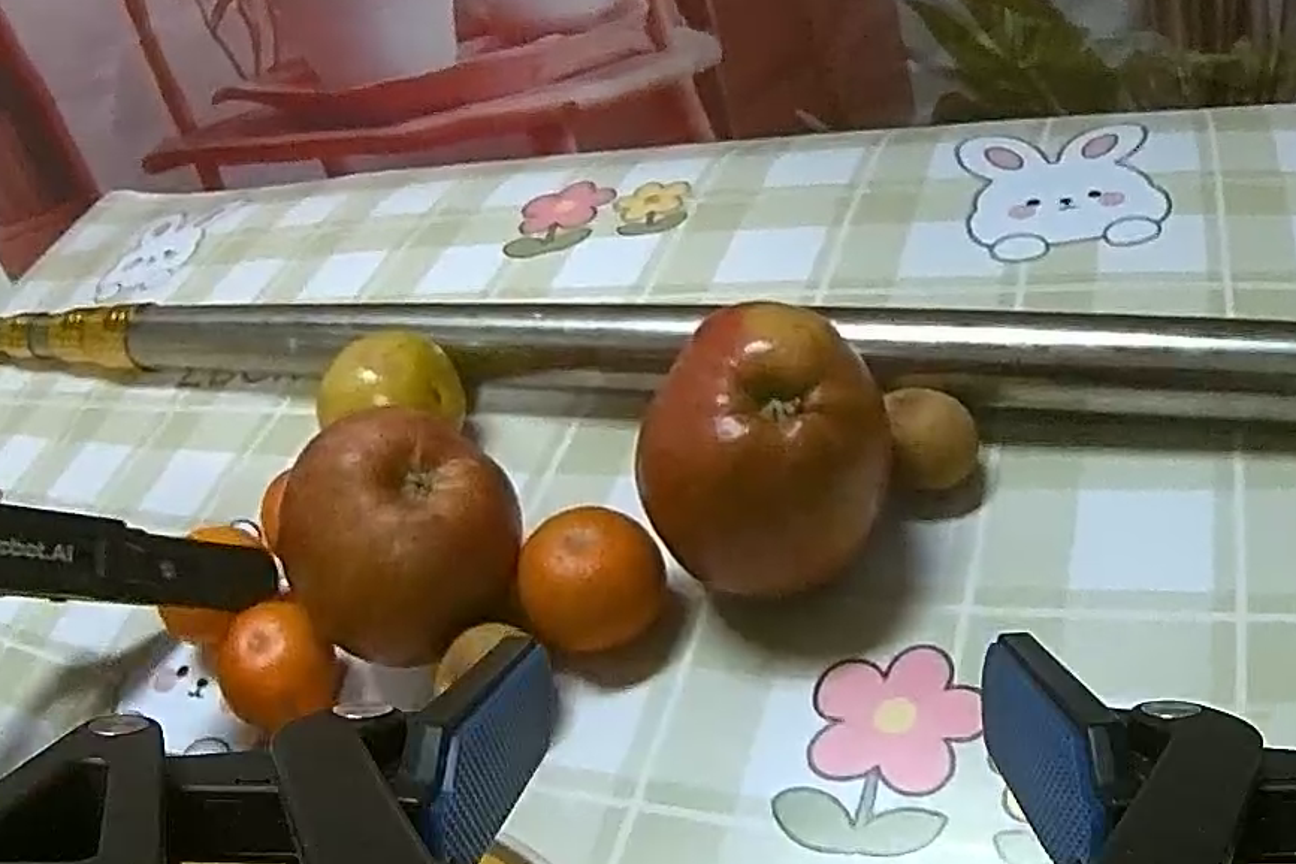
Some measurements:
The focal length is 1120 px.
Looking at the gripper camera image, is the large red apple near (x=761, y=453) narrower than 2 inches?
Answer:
no
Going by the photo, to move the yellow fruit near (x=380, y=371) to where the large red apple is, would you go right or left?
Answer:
right
